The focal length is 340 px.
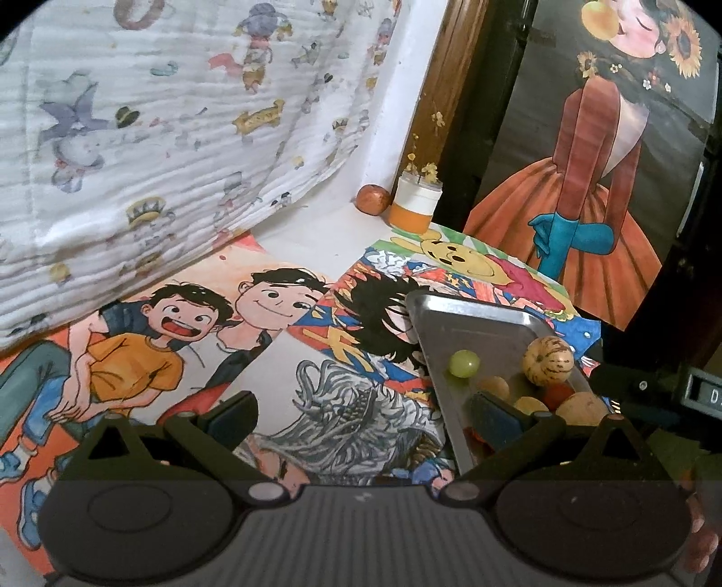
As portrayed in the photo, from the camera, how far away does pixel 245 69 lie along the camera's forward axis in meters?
0.21

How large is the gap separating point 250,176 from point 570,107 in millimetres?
801

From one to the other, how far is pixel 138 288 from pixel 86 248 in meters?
0.08

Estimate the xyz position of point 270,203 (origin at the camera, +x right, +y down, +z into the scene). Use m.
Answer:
(-0.107, -0.127, 0.365)

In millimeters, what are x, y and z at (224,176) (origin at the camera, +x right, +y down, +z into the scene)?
(-123, -120, 262)

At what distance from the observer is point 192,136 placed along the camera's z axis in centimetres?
20.3

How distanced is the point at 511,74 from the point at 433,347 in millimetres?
772

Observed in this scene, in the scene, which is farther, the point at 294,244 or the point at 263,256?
the point at 294,244

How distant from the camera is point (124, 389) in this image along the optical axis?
0.560 feet

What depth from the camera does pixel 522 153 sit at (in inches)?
28.04

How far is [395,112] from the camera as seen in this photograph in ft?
1.95

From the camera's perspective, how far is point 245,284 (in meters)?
0.32

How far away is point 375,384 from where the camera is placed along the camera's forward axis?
0.25 meters

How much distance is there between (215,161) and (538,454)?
288mm

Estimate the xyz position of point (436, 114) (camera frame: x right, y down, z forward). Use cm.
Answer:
(10.4, -28.3, 41.2)

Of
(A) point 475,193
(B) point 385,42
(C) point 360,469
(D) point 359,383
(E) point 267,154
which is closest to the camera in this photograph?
(C) point 360,469

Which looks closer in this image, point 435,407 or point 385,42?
point 435,407

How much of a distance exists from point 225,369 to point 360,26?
0.45 metres

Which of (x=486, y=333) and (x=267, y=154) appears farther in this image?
(x=486, y=333)

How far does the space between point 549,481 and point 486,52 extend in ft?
3.08

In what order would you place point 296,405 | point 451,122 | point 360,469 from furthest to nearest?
point 451,122 > point 296,405 > point 360,469

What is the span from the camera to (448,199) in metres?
0.84

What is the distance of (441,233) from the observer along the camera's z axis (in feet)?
2.10
